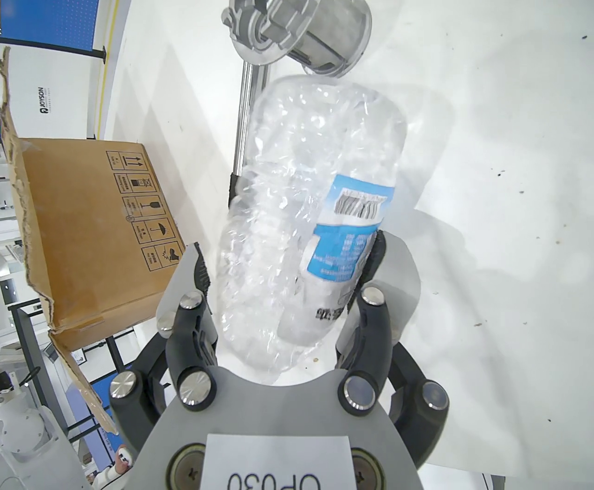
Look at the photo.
Pixel (108,53) and pixel (104,34): distance? (Unit: m)
0.23
What is the distance between the camera and pixel (137,40)? (Unit: m)
1.64
Say how far pixel (93,33) is from pixel (131,10). (Unit: m)
0.82
From where the camera is, is pixel (145,6) the more distant one compared to pixel (108,53)? Reply YES or NO.
NO
Give me the range from the camera to pixel (104,34). (Unit: m)
2.08
Using depth, how far is pixel (145,6) from pixel (137,40)? (Unit: m)
0.27
Let me know the depth of pixel (103,55). (Unit: m)
2.21
Depth comparison between pixel (131,10) and pixel (93,33): which is farther?
pixel (93,33)
